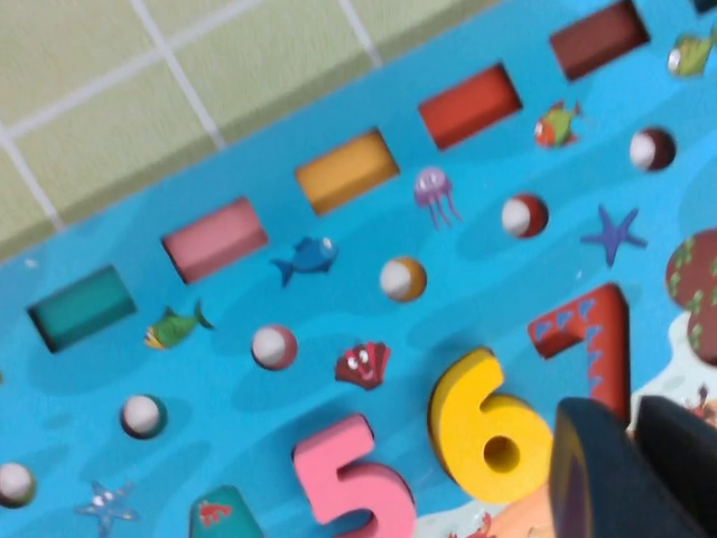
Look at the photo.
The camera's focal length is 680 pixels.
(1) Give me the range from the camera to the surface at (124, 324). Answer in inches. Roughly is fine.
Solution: 7 inches
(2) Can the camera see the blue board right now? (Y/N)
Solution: Y
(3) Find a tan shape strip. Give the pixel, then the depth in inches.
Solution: I can't see the tan shape strip here.
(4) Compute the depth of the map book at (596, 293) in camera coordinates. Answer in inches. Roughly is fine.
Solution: The camera can't see the map book from here.
